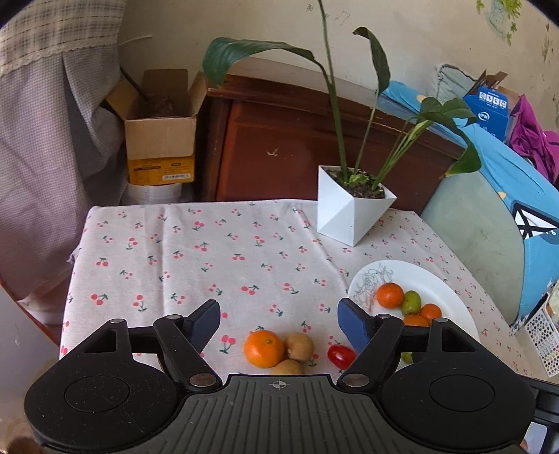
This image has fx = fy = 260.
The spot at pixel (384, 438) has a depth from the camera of 3.9 cm.
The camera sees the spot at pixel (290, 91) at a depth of 25.9 cm.
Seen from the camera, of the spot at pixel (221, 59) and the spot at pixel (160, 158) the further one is the spot at pixel (160, 158).
